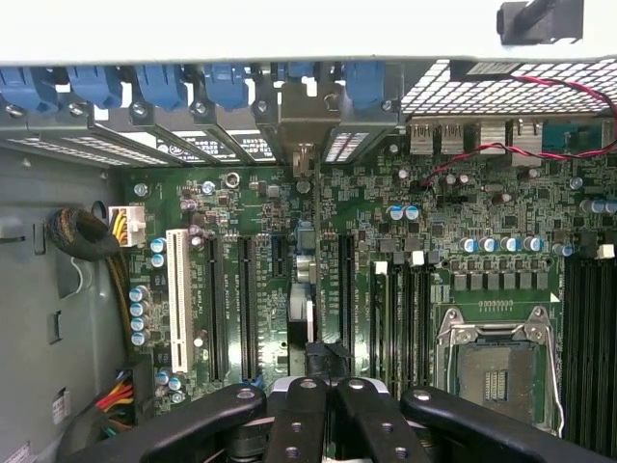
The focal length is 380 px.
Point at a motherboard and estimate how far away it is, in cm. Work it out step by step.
Location: (425, 272)
Endpoints: (130, 262), (565, 285)
Size in pixels = √((565 − 130)² + (285 − 262)²) = 436 px
True size ≈ 27.4 cm
Distance = focal length × true size ÷ size in pixels = 380 × 27.4 ÷ 436 = 23.9 cm
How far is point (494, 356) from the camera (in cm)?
23.9
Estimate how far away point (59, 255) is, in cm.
18.2
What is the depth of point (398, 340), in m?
0.24
